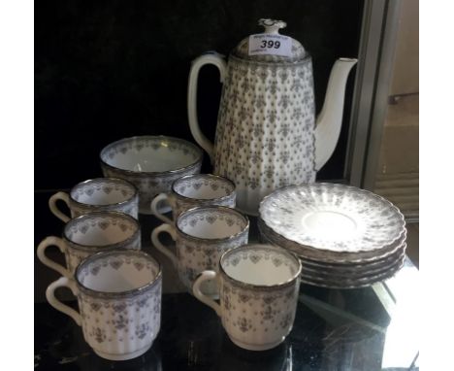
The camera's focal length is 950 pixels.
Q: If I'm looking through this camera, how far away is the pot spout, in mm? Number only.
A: 978
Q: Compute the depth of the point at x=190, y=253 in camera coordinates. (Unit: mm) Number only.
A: 853
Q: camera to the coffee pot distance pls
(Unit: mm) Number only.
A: 928
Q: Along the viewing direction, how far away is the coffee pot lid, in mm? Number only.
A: 915
